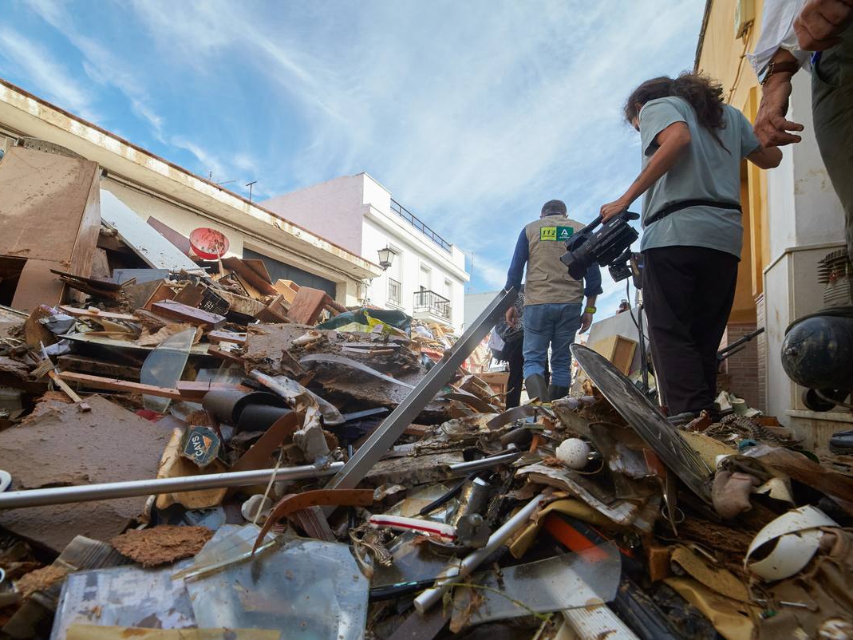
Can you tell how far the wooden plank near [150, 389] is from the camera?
174.1 centimeters, roughly.

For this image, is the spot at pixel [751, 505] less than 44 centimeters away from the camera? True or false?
False

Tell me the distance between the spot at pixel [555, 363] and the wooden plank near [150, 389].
185.3 centimeters or so.

